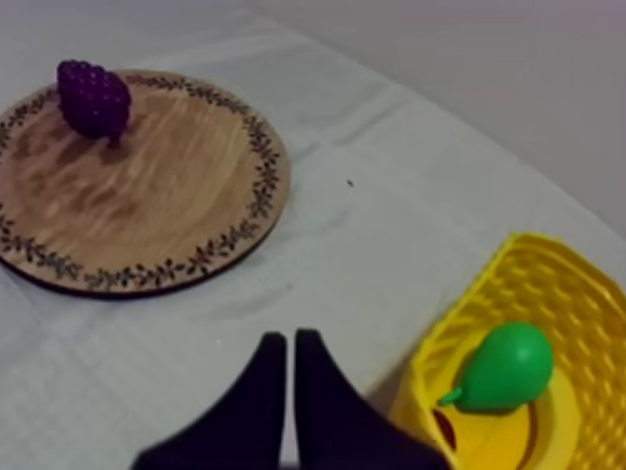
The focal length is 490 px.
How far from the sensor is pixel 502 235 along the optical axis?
49.1 centimetres

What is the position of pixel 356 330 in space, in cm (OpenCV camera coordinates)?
(3.3, 7.3, 36.5)

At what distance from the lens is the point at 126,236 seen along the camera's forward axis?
360 mm

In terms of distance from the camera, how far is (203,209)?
15.72 inches

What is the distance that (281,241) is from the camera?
404 millimetres

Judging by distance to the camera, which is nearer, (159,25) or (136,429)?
(136,429)

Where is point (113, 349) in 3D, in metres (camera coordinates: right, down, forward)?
(-0.133, 0.076, 0.299)

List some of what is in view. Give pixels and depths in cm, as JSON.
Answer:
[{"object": "yellow banana", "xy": [509, 440], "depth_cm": 32.7}, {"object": "grapes", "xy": [93, 98], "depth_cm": 40.7}, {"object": "board", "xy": [139, 200], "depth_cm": 39.0}, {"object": "basket", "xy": [614, 326], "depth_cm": 32.7}, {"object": "green pear", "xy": [509, 365], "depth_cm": 31.2}]

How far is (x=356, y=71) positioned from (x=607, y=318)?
466mm

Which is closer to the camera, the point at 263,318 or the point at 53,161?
the point at 263,318

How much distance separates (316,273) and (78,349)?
19.4 cm

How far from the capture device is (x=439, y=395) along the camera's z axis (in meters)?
0.34

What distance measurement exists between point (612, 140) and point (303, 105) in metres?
0.39

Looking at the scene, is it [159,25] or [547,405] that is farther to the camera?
[159,25]

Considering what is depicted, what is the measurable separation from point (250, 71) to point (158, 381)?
1.349 feet

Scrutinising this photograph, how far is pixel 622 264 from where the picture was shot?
1.720 feet

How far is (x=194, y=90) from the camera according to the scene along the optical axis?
0.51m

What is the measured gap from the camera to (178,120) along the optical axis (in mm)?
474
